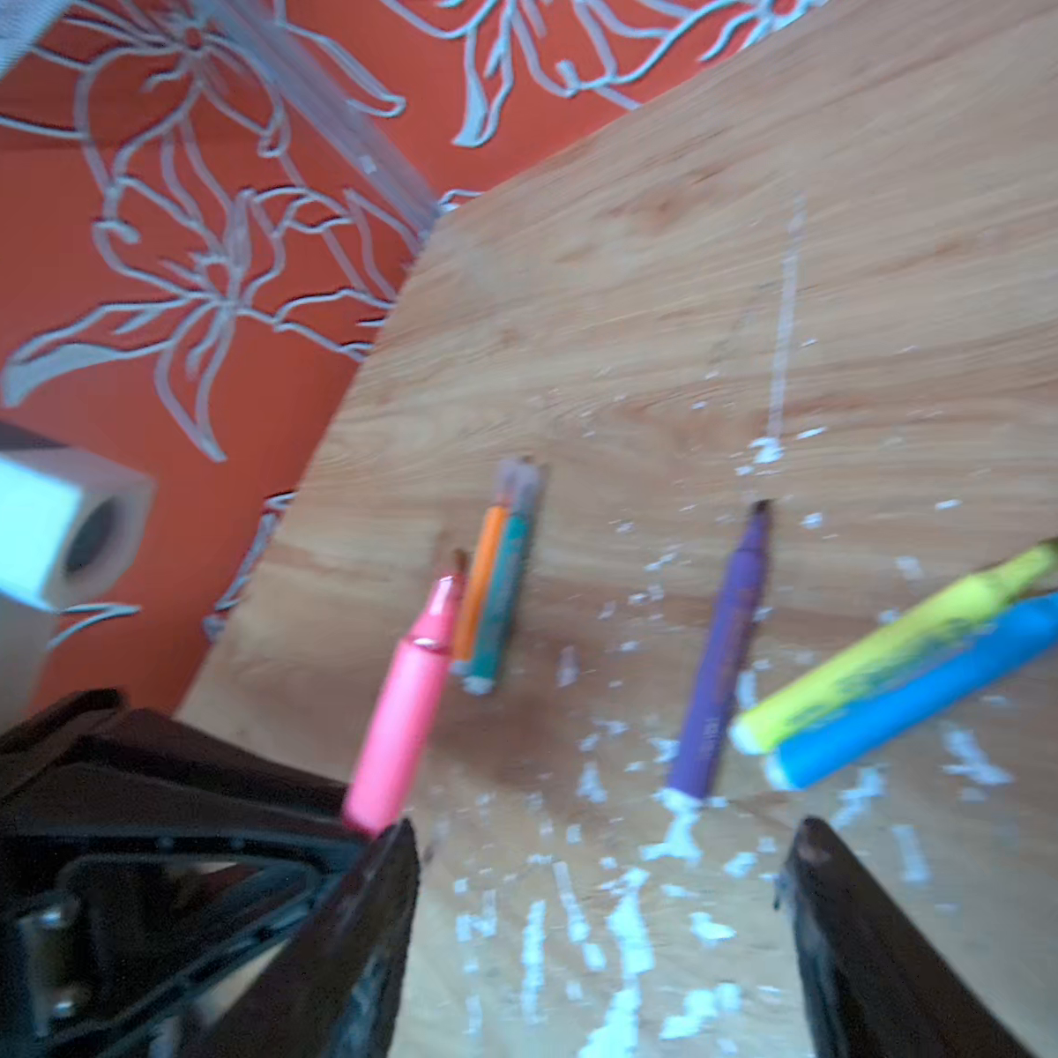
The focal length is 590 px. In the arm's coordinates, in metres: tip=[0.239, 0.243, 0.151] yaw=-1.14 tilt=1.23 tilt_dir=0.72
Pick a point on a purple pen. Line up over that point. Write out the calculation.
Purple pen: at (744, 575)
Spot straight below the gripper: (876, 917)
Offset right in the image ≈ -0.018 m
Offset up in the image ≈ 0.113 m
Image right, in the arm's axes = (cos(yaw), sin(yaw)) = (cos(-1.14), sin(-1.14)) = (0.418, -0.909)
Image up, in the arm's axes = (-sin(yaw), cos(yaw)) = (0.909, 0.418)
Move = offset right · image right + offset up · image up = -0.018 · (0.418, -0.909) + 0.113 · (0.909, 0.418) = (0.095, 0.064) m
Goal = tip + move = (0.239, 0.243) + (0.095, 0.064) = (0.334, 0.307) m
Distance to move = √(0.095² + 0.064²) = 0.115 m
Already lined up (within 0.02 m)? 0.115 ≥ 0.02, so no
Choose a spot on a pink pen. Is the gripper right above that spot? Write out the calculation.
Pink pen: at (409, 696)
Spot straight below the gripper: (876, 917)
Offset right in the image ≈ -0.069 m
Offset up in the image ≈ 0.043 m
Image right, in the arm's axes = (cos(yaw), sin(yaw)) = (cos(-1.14), sin(-1.14)) = (0.418, -0.909)
Image up, in the arm's axes = (-sin(yaw), cos(yaw)) = (0.909, 0.418)
Move = offset right · image right + offset up · image up = -0.069 · (0.418, -0.909) + 0.043 · (0.909, 0.418) = (0.010, 0.081) m
Goal = tip + move = (0.239, 0.243) + (0.010, 0.081) = (0.249, 0.324) m
Distance to move = √(0.010² + 0.081²) = 0.082 m
Lined up (within 0.02 m)? 0.082 ≥ 0.02, so no
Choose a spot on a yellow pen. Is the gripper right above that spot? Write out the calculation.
Yellow pen: at (968, 604)
Spot straight below the gripper: (876, 917)
Offset right in the image ≈ 0.055 m
Offset up in the image ≈ 0.076 m
Image right, in the arm's axes = (cos(yaw), sin(yaw)) = (cos(-1.14), sin(-1.14)) = (0.418, -0.909)
Image up, in the arm's axes = (-sin(yaw), cos(yaw)) = (0.909, 0.418)
Move = offset right · image right + offset up · image up = 0.055 · (0.418, -0.909) + 0.076 · (0.909, 0.418) = (0.092, -0.018) m
Goal = tip + move = (0.239, 0.243) + (0.092, -0.018) = (0.331, 0.225) m
Distance to move = √(0.092² + (-0.018)²) = 0.094 m
Lined up (within 0.02 m)? 0.094 ≥ 0.02, so no
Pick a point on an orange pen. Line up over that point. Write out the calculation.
Orange pen: at (497, 512)
Spot straight below the gripper: (876, 917)
Offset right in the image ≈ -0.170 m
Offset up in the image ≈ 0.211 m
Image right, in the arm's axes = (cos(yaw), sin(yaw)) = (cos(-1.14), sin(-1.14)) = (0.418, -0.909)
Image up, in the arm's axes = (-sin(yaw), cos(yaw)) = (0.909, 0.418)
Move = offset right · image right + offset up · image up = -0.170 · (0.418, -0.909) + 0.211 · (0.909, 0.418) = (0.121, 0.243) m
Goal = tip + move = (0.239, 0.243) + (0.121, 0.243) = (0.360, 0.486) m
Distance to move = √(0.121² + 0.243²) = 0.271 m
Already lined up (within 0.02 m)? 0.271 ≥ 0.02, so no
